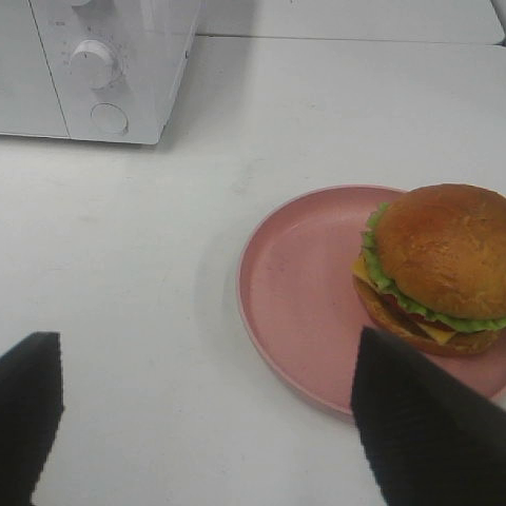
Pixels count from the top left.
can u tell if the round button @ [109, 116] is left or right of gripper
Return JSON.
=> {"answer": "left"}
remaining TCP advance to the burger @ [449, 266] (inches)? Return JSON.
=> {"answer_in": 7.5}
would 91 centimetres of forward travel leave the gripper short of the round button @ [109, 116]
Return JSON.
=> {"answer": false}
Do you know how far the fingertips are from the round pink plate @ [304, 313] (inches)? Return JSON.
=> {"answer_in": 11.8}
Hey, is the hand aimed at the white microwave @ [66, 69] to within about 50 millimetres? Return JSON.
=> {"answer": false}
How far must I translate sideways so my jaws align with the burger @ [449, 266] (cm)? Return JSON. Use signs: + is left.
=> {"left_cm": -15.3}
